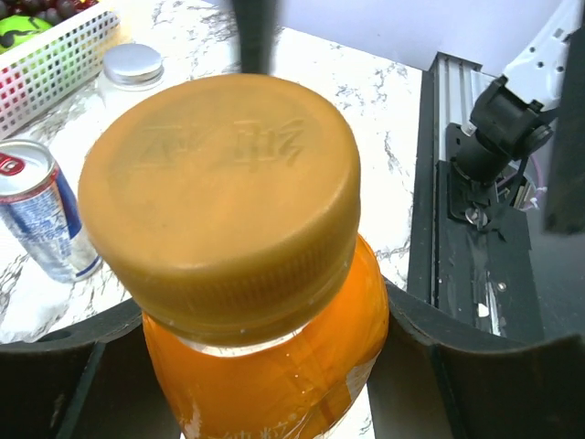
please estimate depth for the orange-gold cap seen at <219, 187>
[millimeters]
The orange-gold cap seen at <219, 187> has a depth from the camera of 43 mm.

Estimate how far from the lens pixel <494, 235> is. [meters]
The depth of pixel <494, 235> is 0.465 m.

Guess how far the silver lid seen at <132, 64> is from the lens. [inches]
From the lens, the silver lid seen at <132, 64> is about 12.9 in away.

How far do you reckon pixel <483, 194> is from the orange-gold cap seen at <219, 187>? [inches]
The distance separating pixel <483, 194> and the orange-gold cap seen at <219, 187> is roughly 20.8 in.

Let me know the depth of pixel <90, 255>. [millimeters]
Measured from the camera, pixel <90, 255> is 327 mm away.

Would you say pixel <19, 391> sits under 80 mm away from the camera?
Yes.

